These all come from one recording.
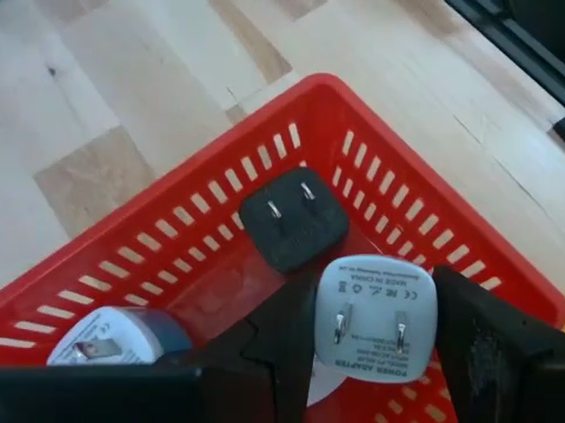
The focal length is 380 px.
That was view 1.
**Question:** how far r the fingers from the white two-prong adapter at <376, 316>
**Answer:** ~1.8cm

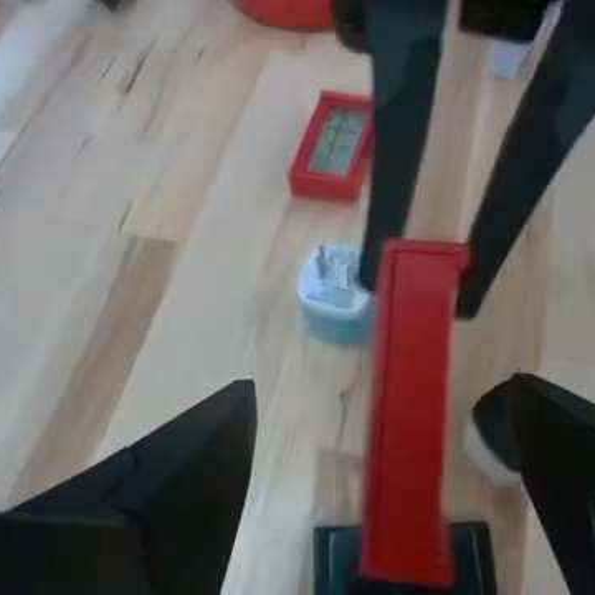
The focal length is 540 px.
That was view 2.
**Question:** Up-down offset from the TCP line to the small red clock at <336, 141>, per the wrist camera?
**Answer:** up 3.9cm

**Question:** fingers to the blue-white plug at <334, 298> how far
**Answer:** ~10.4cm

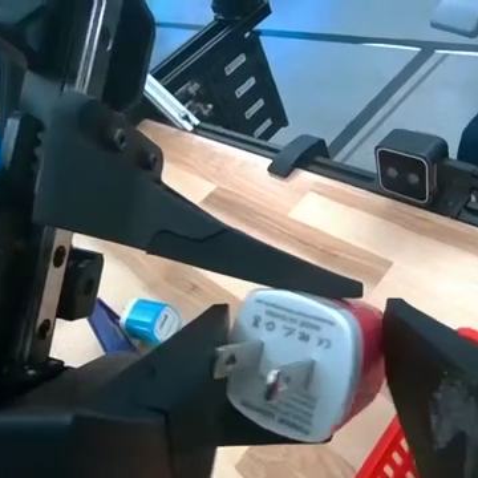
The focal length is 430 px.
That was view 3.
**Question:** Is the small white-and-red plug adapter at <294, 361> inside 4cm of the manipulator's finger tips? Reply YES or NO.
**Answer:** YES

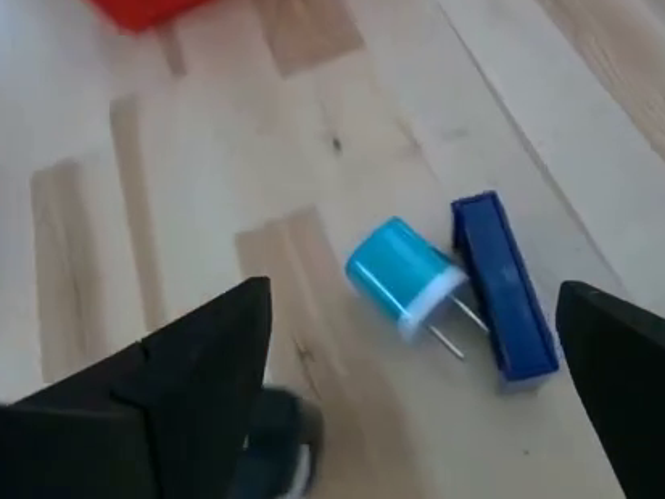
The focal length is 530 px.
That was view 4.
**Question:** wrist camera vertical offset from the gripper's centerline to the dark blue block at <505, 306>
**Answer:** down 2.9cm

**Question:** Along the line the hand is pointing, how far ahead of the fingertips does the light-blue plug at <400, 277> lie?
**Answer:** ~6.0cm

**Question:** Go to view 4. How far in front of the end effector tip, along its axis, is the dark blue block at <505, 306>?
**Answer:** ~4.6cm

